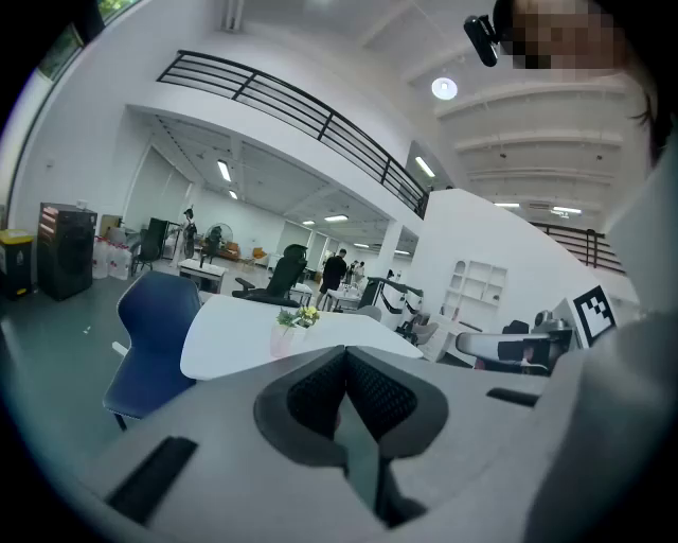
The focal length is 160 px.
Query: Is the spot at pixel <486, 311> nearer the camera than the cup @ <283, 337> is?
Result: No
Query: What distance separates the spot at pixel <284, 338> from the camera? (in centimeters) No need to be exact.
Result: That's 52 centimeters.
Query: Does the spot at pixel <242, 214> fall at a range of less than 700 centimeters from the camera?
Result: Yes
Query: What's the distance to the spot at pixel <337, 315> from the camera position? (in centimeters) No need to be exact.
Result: Somewhere near 114 centimeters.
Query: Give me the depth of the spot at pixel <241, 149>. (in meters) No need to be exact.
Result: 2.17 meters.
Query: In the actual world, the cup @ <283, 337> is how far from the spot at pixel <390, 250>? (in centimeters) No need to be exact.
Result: Straight line: 306 centimeters.
